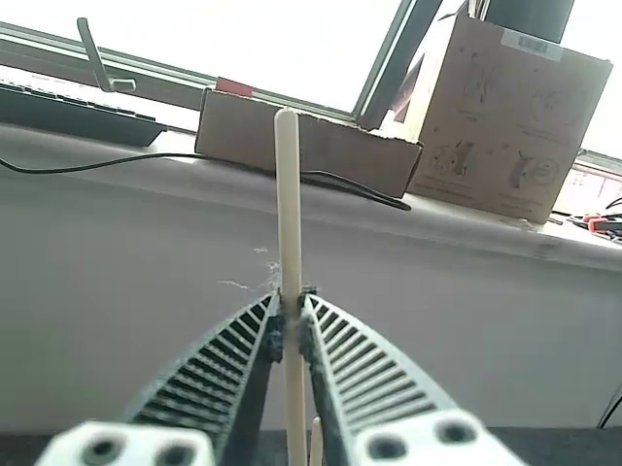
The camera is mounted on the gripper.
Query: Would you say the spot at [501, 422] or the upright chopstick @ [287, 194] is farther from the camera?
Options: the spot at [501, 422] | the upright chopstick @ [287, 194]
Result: the spot at [501, 422]
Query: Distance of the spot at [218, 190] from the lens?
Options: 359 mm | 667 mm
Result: 359 mm
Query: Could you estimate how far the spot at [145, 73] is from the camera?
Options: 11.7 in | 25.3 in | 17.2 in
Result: 25.3 in
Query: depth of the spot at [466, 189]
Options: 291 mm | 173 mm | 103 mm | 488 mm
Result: 488 mm
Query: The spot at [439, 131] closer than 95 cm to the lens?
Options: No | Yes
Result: Yes
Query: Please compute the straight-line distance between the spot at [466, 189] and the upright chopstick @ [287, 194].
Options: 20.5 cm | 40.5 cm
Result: 40.5 cm
